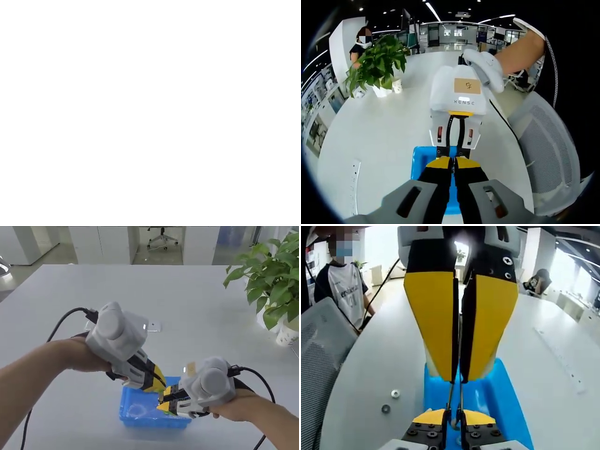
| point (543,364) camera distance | 266 millimetres |
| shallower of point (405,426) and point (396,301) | point (405,426) |
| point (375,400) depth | 177 millimetres |
